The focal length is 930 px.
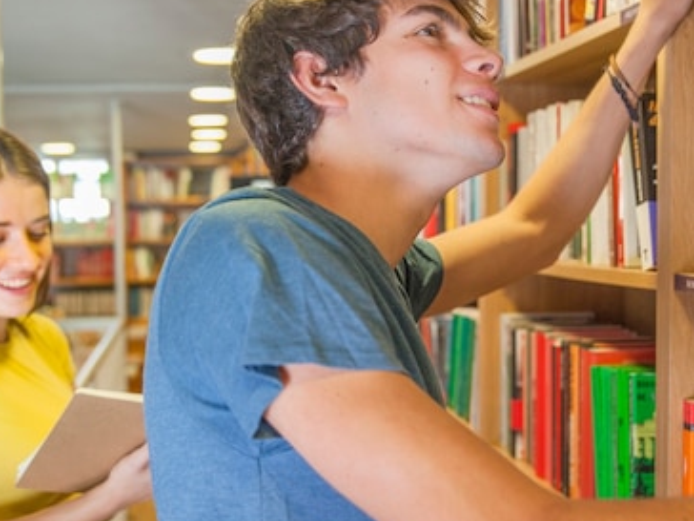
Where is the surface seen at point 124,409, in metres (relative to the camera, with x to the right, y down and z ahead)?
(-0.31, 0.21, 1.30)

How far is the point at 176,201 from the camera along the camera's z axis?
9.40 metres

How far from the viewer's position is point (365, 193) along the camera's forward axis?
1077mm

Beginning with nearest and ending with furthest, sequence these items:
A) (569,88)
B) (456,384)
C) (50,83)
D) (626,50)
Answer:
(626,50), (569,88), (456,384), (50,83)

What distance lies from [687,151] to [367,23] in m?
0.45

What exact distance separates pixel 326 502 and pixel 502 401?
1.23 m

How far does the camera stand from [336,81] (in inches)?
43.4

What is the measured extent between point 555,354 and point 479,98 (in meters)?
0.76

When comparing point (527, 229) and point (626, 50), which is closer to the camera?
point (626, 50)

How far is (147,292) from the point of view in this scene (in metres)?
9.37

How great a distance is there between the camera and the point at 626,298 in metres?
1.98

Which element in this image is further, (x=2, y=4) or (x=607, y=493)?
(x=2, y=4)

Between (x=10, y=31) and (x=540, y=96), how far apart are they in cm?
231

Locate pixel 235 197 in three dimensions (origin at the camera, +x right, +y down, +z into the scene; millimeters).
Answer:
(-106, -60, 902)

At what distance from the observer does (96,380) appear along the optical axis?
11.9ft

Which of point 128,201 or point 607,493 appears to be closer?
point 607,493

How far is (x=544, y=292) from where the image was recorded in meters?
2.08

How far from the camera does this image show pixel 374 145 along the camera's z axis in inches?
42.3

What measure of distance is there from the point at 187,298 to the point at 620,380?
0.88 m

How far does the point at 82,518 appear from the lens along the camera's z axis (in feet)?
4.60

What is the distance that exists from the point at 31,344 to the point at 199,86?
344 cm

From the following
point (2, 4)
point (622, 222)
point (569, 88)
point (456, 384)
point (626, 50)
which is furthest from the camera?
point (2, 4)

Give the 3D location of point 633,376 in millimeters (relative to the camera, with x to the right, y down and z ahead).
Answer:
(461, 187, 1454)
